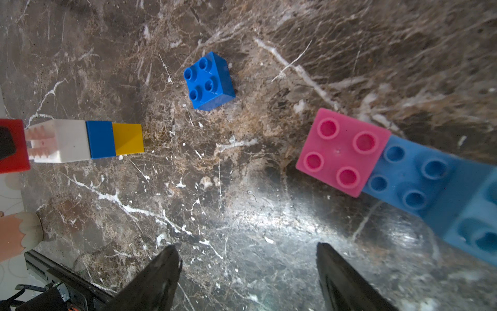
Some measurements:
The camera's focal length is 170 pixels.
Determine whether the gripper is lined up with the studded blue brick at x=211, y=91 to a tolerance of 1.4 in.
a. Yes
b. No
b.
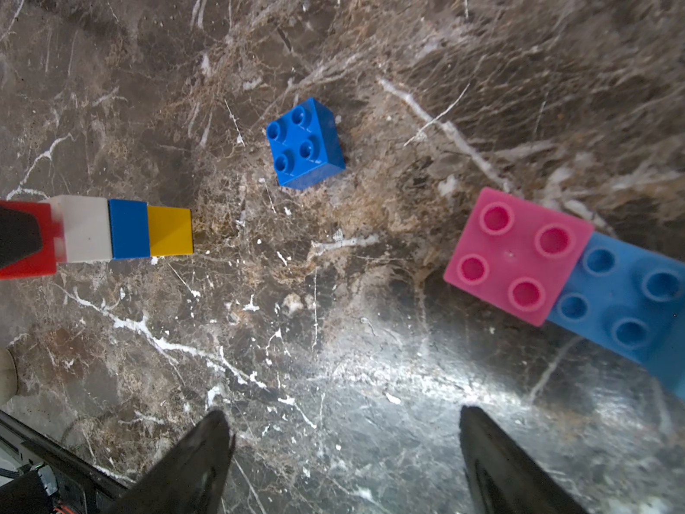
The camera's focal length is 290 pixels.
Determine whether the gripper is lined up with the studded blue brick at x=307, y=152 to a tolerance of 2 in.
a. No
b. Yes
a.
